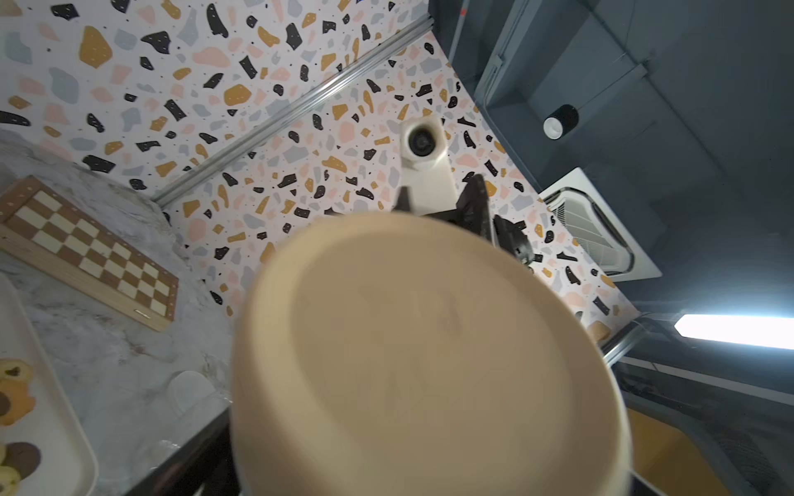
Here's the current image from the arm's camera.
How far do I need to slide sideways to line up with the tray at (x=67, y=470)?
Just about 0.313 m to the left.
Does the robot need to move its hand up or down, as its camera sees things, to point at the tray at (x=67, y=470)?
Down in the wrist-cam view.
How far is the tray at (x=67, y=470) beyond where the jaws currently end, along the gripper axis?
Close to 0.089 m.
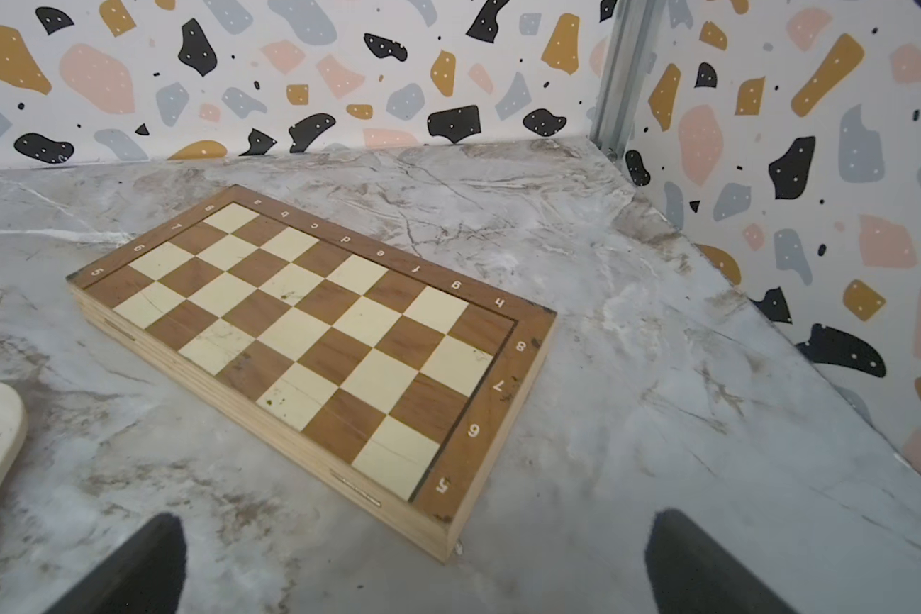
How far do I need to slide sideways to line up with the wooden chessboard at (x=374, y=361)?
Just about 0.022 m to the left.
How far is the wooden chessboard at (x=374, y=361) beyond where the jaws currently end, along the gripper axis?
Close to 0.117 m.
